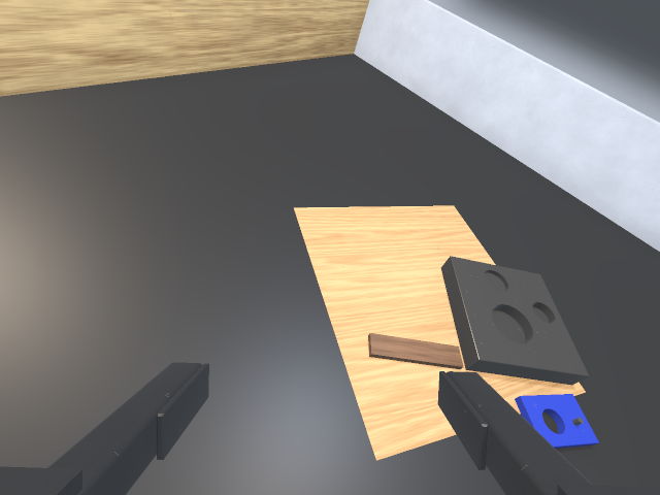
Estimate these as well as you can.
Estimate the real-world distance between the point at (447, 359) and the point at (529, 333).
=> 110 mm.
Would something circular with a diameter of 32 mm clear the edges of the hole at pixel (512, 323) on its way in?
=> Yes.
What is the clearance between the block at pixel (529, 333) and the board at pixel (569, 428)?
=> 14 mm.
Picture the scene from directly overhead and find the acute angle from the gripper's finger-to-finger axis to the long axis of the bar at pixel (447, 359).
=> 0 degrees.
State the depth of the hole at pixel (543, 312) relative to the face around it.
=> 10 mm.
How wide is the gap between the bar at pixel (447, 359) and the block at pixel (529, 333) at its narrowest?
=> 6 mm.
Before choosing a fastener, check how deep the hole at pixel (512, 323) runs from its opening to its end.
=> 13 mm.
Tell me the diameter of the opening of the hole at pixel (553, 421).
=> 23 mm.
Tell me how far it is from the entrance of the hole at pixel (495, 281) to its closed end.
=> 5 mm.
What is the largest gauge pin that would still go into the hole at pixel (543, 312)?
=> 28 mm.
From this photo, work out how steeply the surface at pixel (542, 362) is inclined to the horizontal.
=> 0 degrees.
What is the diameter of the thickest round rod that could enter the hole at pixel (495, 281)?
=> 33 mm.
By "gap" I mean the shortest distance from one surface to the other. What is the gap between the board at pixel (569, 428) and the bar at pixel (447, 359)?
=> 59 mm.
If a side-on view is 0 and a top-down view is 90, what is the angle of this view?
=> 46 degrees.
